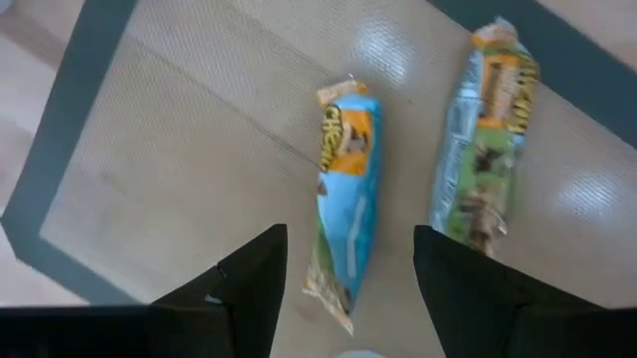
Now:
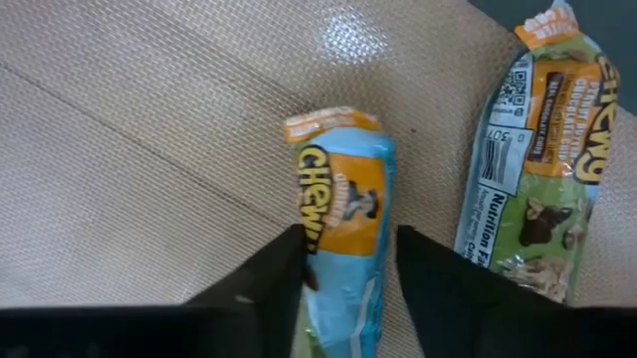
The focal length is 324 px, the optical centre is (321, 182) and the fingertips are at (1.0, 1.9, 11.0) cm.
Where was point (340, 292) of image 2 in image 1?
[340, 199]
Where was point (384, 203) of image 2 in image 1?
[371, 141]
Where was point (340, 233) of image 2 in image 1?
[342, 160]
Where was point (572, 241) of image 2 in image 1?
[506, 172]
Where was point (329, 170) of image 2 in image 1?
[340, 121]
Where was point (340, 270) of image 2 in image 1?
[341, 184]
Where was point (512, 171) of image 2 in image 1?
[469, 126]
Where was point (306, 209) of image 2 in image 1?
[325, 146]
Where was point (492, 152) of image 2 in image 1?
[458, 115]
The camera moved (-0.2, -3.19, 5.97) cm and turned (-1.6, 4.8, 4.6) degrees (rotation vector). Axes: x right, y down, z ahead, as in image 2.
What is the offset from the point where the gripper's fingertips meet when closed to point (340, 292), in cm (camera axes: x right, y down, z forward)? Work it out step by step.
In image 1: (340, 199)
Lens distortion: small
With the camera's turn undone = (340, 199) rotated by (1.6, -4.8, -4.6) degrees = (314, 189)
Shift in y = 189 - 292 = -103 px
Pixels from centre = 189 - 182 = 7 px
Depth = (focal length * move down - pixels from centre * move ahead) / shift = (324 * (-3.19) - 7 * 5.97) / (-103) = (-1033.56 - 41.79) / (-103) = -1075.35 / (-103) = 10.4 cm
Right of the camera = (x - centre x) * depth / focal length = (340 - 321) * 10.4 / 324 = 0.6 cm
Down from the camera = (y - centre y) * depth / focal length = (292 - 182) * 10.4 / 324 = 3.5 cm
Offset = (right, down, depth) - fingertips = (0.6, 3.5, 10.4) - (1.0, 1.9, 11.0) = (-0.4, 1.6, -0.6) cm
If I closed now, would that point be between the fingertips? maybe
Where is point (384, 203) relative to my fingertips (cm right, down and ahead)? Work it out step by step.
In image 1: (371, 141)
Lens distortion: small
With the camera's turn undone = (371, 141) rotated by (1.6, -4.8, -4.6) degrees = (340, 129)
Shift in y = 129 - 203 = -74 px
Pixels from centre = 129 - 182 = -53 px
Depth = (focal length * move down - pixels from centre * move ahead) / shift = (324 * (-3.19) - (-53) * 5.97) / (-74) = (-1033.56 - (-316.41)) / (-74) = -717.15 / (-74) = 9.7 cm
Right of the camera = (x - centre x) * depth / focal length = (384 - 321) * 9.7 / 324 = 1.9 cm
Down from the camera = (y - centre y) * depth / focal length = (203 - 182) * 9.7 / 324 = 0.6 cm
Offset = (right, down, depth) - fingertips = (1.9, 0.6, 9.7) - (1.0, 1.9, 11.0) = (0.9, -1.3, -1.3) cm
If I closed now, would that point be between the fingertips? maybe
